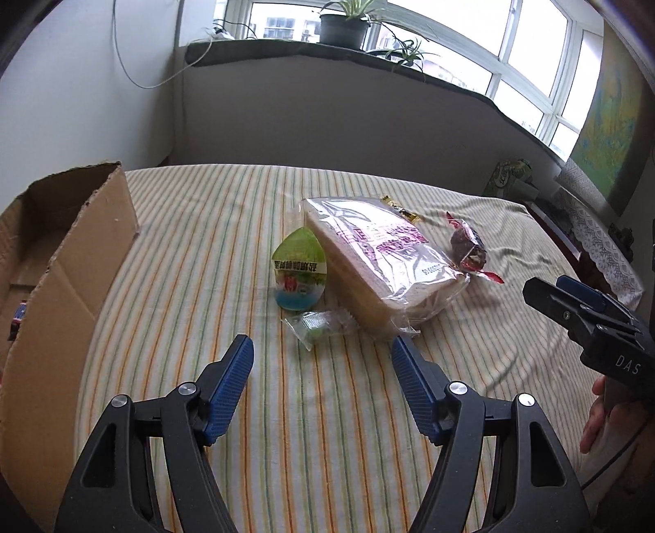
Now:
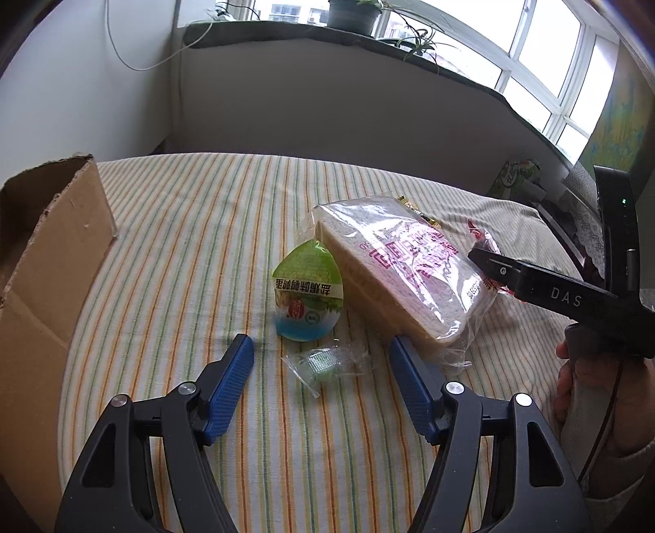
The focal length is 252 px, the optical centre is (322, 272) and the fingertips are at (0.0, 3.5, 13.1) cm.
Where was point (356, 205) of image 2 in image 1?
[340, 201]
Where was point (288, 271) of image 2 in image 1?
[283, 254]
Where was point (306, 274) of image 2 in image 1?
[297, 255]
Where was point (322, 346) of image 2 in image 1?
[313, 310]
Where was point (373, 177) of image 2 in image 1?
[361, 181]
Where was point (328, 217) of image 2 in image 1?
[312, 208]
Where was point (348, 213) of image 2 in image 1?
[331, 207]
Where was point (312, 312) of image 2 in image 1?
[303, 286]
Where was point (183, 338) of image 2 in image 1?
[199, 308]
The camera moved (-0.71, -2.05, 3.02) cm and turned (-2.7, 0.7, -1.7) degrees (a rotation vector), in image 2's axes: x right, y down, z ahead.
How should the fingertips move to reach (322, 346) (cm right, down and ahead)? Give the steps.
Same point in image 1: (313, 310)
Lens distortion: small
Corrected for the turn = (313, 310) rotated by (2.7, -0.7, 1.7) degrees = (309, 298)
Shift in y = 298 - 346 = -48 px
Pixels from centre = 298 - 272 = 26 px
Depth = (focal length × move down - pixels from centre × move ahead) / shift = (252 × (-2.05) - 26 × 3.02) / (-48) = (-516.6 - 78.52) / (-48) = -595.12 / (-48) = 12.4 cm
Right of the camera = (x - centre x) × depth / focal length = (322 - 322) × 12.4 / 252 = 0.0 cm
Down from the camera = (y - centre y) × depth / focal length = (346 - 272) × 12.4 / 252 = 3.6 cm
Offset = (right, down, depth) - fingertips = (0.0, 3.6, 12.4) - (0.0, 3.5, 13.1) = (0.0, 0.1, -0.7) cm
Between the fingers? yes
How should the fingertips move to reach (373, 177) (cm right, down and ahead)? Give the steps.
Same point in image 1: (361, 181)
Lens distortion: small
Corrected for the turn = (361, 181) rotated by (2.7, -0.7, 1.7) degrees = (361, 169)
Shift in x = 361 - 373 = -12 px
Pixels from centre = 361 - 322 = 39 px
Depth = (focal length × move right - pixels from centre × move ahead) / shift = (252 × (-0.71) - 39 × 3.02) / (-12) = (-178.92 - 117.78) / (-12) = -296.7 / (-12) = 24.7 cm
Right of the camera ≈ 5.3 cm
Down from the camera ≈ -10.0 cm
Offset = (right, down, depth) - fingertips = (5.3, -10.0, 24.7) - (0.0, 3.5, 13.1) = (5.3, -13.5, 11.6) cm
Between the fingers? no
